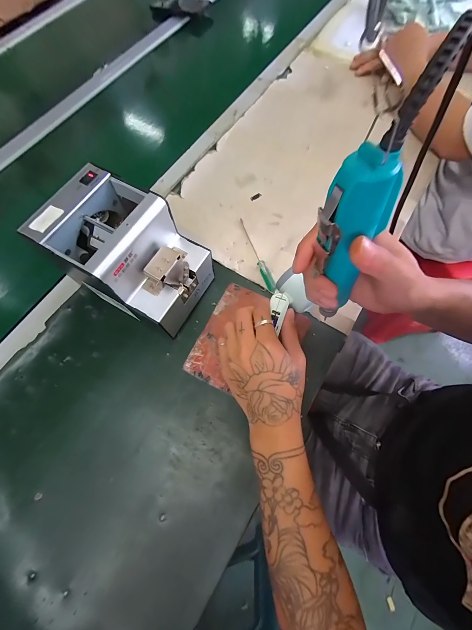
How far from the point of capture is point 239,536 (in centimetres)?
30.7

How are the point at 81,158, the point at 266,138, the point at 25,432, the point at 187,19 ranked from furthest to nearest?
the point at 81,158
the point at 187,19
the point at 266,138
the point at 25,432

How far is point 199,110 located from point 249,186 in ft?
5.54

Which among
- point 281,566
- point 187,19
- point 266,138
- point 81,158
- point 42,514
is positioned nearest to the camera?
point 281,566

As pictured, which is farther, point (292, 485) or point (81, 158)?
point (81, 158)

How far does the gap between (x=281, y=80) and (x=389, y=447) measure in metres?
0.81

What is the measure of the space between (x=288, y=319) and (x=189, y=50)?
184.6 centimetres

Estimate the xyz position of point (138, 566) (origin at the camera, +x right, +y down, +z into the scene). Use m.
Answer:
(-0.116, 0.299, 0.301)

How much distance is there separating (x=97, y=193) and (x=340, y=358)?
48.6 centimetres

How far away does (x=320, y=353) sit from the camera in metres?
0.39

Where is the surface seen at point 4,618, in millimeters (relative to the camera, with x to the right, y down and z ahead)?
(-265, 347, 290)

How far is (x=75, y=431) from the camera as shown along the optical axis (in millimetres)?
349

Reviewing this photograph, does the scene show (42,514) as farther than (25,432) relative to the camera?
No

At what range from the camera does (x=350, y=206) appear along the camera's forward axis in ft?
0.56

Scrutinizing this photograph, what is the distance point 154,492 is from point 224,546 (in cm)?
10.8

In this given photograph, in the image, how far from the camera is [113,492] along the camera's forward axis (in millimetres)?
330

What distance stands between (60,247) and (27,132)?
50.2cm

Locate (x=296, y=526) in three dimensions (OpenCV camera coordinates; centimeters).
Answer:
(5.8, 20.1, 24.1)

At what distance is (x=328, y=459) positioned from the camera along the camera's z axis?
460 mm

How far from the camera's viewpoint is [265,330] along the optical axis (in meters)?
0.28

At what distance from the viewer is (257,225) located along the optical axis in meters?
0.47

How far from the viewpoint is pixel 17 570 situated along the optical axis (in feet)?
0.99
